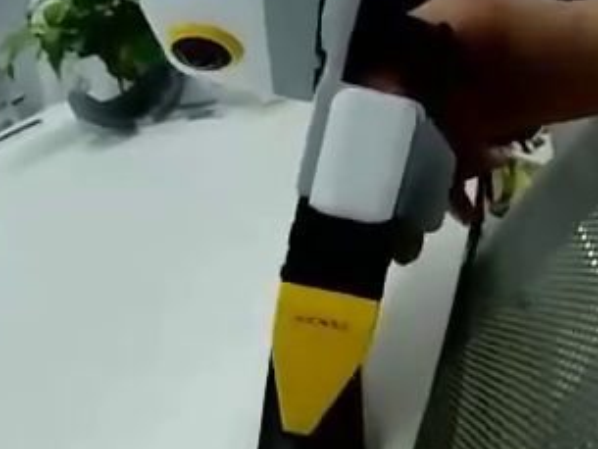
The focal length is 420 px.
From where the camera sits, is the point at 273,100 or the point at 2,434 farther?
the point at 273,100

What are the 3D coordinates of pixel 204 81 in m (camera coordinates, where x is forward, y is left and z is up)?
(0.608, 0.142, 0.228)

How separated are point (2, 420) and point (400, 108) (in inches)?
8.37

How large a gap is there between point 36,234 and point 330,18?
0.324 m

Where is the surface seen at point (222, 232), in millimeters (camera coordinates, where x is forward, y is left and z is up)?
(280, 52, -4)

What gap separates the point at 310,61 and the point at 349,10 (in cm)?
4.3

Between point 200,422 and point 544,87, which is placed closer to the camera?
point 544,87

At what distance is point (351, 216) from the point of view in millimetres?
94

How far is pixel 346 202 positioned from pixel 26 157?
64.6 cm

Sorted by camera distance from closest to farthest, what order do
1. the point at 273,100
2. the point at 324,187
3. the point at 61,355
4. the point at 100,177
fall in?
the point at 324,187, the point at 61,355, the point at 100,177, the point at 273,100

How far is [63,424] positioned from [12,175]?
0.478 m

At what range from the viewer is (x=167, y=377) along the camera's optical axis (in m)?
0.172

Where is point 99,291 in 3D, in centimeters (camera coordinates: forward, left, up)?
(23.4, 12.4, -3.5)

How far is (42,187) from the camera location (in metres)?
0.417

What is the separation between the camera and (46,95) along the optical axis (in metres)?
2.234

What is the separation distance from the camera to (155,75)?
1.903ft

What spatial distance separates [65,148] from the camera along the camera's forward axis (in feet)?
1.787

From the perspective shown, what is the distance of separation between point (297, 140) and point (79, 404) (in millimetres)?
345

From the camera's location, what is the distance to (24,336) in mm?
203

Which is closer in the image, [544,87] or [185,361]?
[544,87]

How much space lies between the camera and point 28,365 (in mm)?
182

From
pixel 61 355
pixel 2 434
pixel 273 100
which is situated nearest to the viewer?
pixel 2 434

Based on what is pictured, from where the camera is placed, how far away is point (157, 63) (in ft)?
1.894
